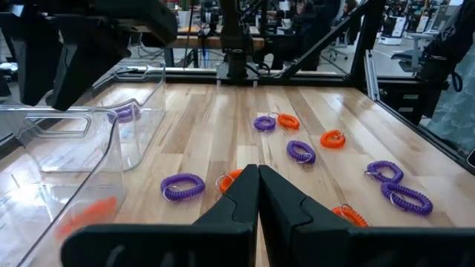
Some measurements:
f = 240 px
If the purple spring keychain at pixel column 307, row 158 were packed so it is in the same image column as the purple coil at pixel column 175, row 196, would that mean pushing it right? no
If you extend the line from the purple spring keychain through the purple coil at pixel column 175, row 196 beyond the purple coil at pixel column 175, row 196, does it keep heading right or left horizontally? left
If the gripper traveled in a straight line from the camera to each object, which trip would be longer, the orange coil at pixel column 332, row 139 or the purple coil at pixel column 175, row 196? the orange coil
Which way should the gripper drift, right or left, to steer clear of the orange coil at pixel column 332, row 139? left
